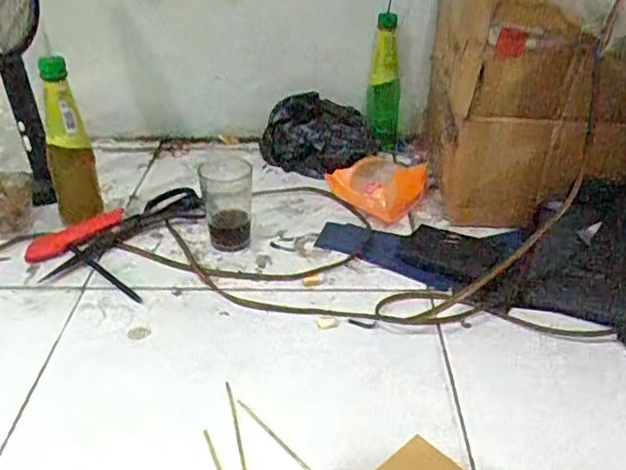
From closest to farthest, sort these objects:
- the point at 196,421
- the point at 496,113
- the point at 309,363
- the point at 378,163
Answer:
the point at 196,421 → the point at 309,363 → the point at 496,113 → the point at 378,163

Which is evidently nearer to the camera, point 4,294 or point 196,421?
point 196,421

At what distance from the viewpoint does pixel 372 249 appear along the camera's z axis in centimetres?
76.7

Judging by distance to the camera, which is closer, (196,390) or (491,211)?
(196,390)

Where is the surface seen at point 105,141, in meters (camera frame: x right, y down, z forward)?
(-0.339, -0.153, 0.998)

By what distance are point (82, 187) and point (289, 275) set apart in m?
0.287

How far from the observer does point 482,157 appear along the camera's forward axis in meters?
0.847

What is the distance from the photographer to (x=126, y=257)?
29.31 inches

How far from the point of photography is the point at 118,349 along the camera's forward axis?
62.7 centimetres

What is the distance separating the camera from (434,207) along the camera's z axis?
33.57 inches

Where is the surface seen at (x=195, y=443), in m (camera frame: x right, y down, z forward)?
(-0.102, 0.180, 0.528)

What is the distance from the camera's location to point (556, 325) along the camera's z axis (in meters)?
0.643

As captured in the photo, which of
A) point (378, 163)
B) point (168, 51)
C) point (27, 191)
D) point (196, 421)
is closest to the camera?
point (196, 421)

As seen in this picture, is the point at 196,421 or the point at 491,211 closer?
the point at 196,421

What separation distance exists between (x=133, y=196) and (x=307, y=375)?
42.1cm

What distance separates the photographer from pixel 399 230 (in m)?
0.813

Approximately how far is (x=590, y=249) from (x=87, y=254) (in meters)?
0.577

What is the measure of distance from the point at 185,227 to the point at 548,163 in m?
0.503

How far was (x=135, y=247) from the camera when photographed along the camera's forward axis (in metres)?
0.765

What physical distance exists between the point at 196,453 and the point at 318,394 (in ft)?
0.395

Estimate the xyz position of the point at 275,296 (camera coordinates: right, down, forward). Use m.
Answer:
(-0.043, 0.070, 0.698)

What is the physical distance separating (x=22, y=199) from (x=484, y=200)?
70.2 centimetres

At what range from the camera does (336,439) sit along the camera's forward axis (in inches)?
20.53
